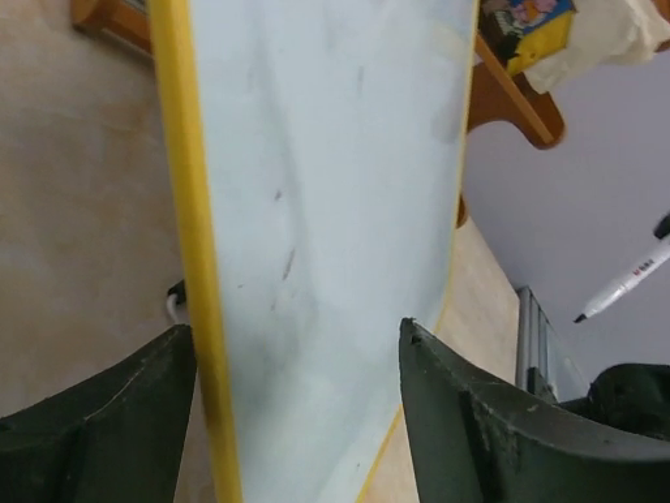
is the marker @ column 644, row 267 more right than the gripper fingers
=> yes
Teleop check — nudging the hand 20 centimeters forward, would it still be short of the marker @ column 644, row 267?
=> no
